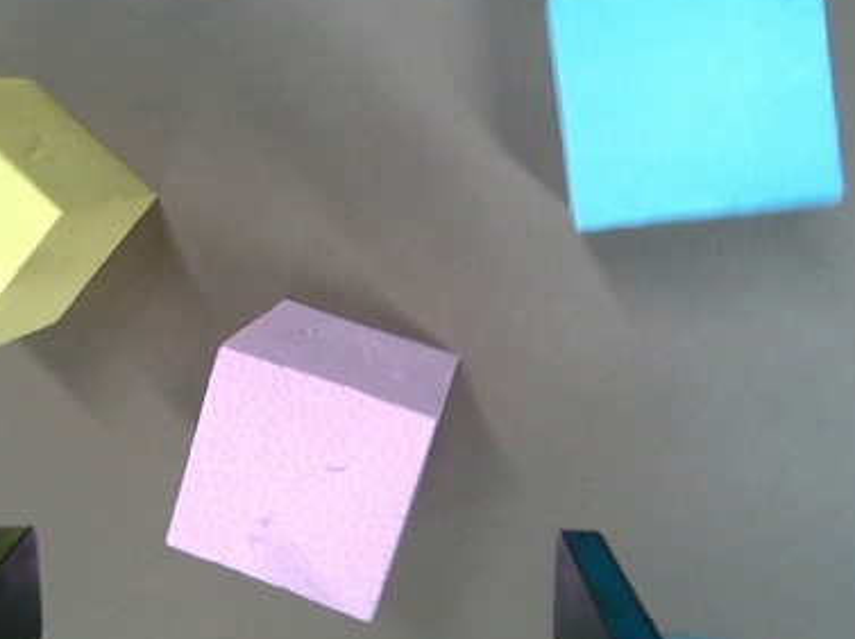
**Question:** To guide a person at the camera from the light blue block located at (x=690, y=50) to the pink matte foam cube located at (x=323, y=406), do I say go left or right?
**Answer:** left

**Question:** If a robot used the light blue block located at (x=690, y=50)'s position as its estimate of where the pink matte foam cube located at (x=323, y=406) is, which way would that estimate be off in the image, left or right?
**Answer:** right

